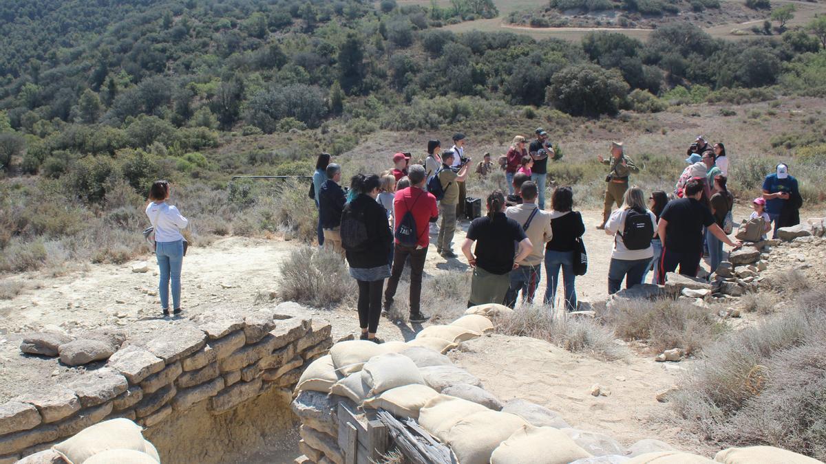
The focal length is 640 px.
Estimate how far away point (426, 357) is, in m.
4.50
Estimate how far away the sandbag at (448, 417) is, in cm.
343.8
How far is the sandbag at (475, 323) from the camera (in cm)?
566.2
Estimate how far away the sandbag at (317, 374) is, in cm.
448.8
